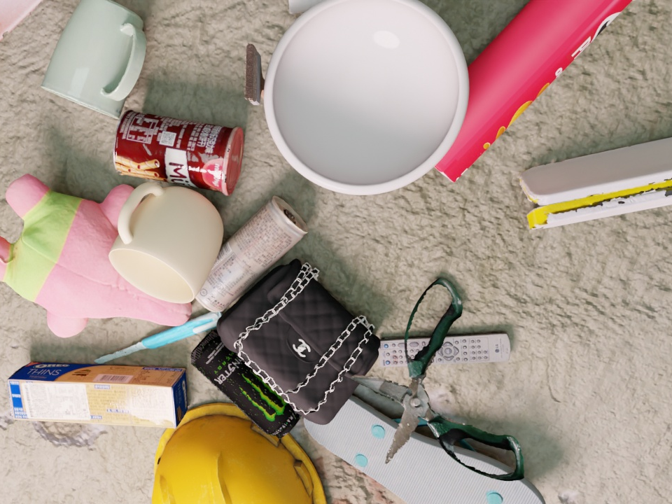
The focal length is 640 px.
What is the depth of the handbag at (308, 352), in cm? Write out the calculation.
Opposite edges: (247, 291), (354, 391)
Physical span across the line of sight ≈ 15.1 cm
Apparent span = √((354 − 247)² + (391 − 291)²) = 146 px
Depth = focal length × physical span / apparent span = 640 × 15.1 / 146 = 66.2 cm
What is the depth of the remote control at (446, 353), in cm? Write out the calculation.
Opposite edges: (379, 354), (510, 346)
Physical span across the line of sight ≈ 14.2 cm
Apparent span = √((510 − 379)² + (354 − 346)²) = 131 px
Depth = focal length × physical span / apparent span = 640 × 14.2 / 131 = 69.4 cm
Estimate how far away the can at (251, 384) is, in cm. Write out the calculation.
Opposite edges: (199, 342), (288, 433)
Physical span across the line of sight ≈ 14.2 cm
Apparent span = √((288 − 199)² + (433 − 342)²) = 127 px
Depth = focal length × physical span / apparent span = 640 × 14.2 / 127 = 71.6 cm
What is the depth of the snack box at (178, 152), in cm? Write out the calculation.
Opposite edges: (115, 142), (241, 162)
Physical span across the line of sight ≈ 13.4 cm
Apparent span = √((241 − 115)² + (162 − 142)²) = 128 px
Depth = focal length × physical span / apparent span = 640 × 13.4 / 128 = 67.0 cm
